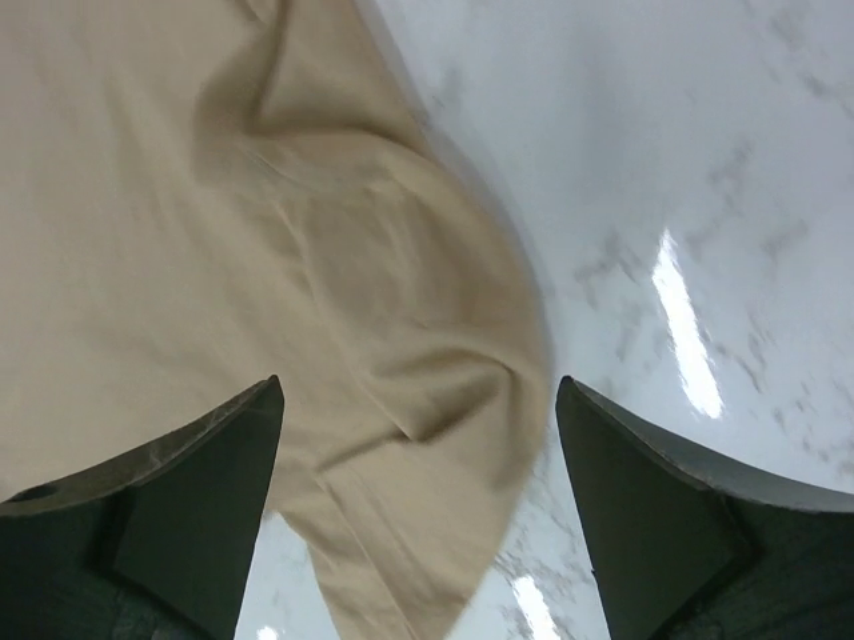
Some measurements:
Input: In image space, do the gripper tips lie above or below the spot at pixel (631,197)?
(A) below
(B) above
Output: A
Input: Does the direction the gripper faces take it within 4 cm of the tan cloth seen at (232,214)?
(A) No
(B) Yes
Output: A
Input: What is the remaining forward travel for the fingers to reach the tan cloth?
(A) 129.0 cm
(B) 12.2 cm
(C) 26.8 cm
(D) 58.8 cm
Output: B
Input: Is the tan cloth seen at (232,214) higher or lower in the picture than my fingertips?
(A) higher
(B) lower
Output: A
